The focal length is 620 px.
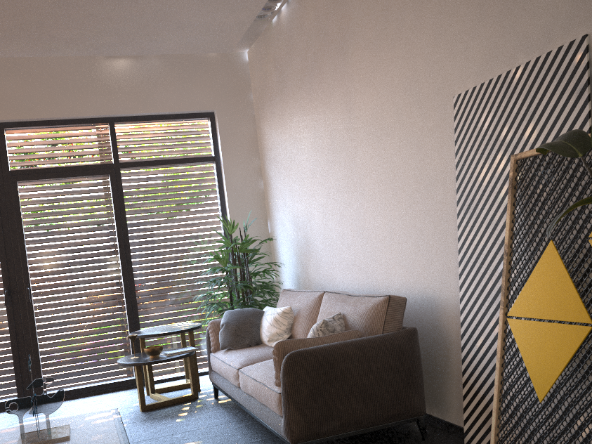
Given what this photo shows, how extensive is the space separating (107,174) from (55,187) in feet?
1.84

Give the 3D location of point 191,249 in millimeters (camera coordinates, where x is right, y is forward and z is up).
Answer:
(-1173, 6922, -303)

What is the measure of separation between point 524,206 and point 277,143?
150 inches

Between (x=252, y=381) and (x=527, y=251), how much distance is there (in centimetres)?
205

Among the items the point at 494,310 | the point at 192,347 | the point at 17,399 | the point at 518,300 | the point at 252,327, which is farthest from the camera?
the point at 192,347

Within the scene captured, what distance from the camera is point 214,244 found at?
23.0 ft

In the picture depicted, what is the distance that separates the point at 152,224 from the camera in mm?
6799

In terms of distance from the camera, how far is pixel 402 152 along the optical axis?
419cm

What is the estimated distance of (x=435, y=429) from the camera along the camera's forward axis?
3.99m

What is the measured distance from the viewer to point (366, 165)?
469 centimetres

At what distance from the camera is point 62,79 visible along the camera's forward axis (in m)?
6.44

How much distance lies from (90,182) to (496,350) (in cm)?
482

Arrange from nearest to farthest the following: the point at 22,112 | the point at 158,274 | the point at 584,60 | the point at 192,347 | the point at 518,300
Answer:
the point at 584,60 < the point at 518,300 < the point at 192,347 < the point at 22,112 < the point at 158,274

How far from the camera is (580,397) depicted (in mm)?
2496

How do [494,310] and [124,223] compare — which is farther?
[124,223]

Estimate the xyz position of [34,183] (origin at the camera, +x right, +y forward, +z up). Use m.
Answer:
(-2.72, 6.42, 0.40)

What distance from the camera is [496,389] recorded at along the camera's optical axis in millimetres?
2955

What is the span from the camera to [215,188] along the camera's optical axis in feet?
23.2

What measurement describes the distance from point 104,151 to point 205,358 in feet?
8.30

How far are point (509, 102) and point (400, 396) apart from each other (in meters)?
1.78

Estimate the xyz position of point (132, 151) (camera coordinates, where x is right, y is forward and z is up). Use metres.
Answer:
(-1.79, 6.79, 0.77)

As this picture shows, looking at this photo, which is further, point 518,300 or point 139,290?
point 139,290

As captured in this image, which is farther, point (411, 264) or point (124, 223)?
point (124, 223)
